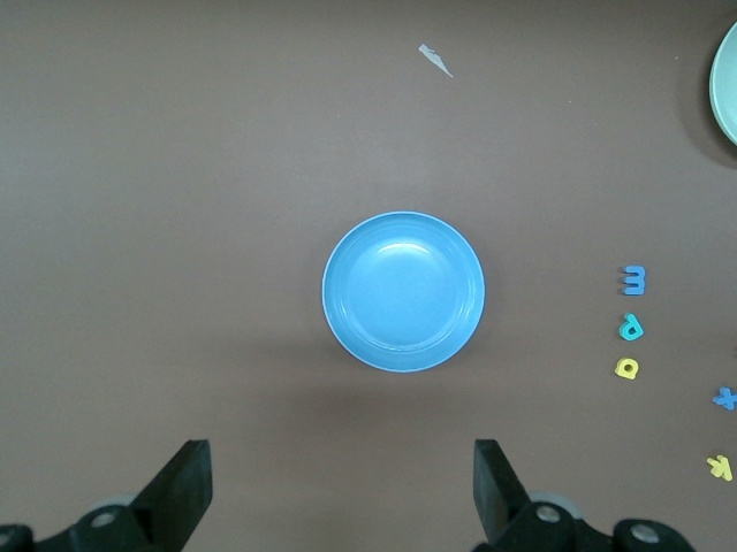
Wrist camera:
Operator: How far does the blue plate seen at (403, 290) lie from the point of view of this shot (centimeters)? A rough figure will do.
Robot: 56 cm
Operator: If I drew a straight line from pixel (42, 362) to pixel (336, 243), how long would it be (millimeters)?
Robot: 418 mm
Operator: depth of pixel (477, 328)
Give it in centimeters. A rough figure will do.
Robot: 57 cm
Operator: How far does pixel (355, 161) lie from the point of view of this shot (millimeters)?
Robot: 556 mm
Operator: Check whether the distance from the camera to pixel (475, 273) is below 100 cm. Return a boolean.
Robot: true
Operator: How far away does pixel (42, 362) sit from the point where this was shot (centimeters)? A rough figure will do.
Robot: 58 cm
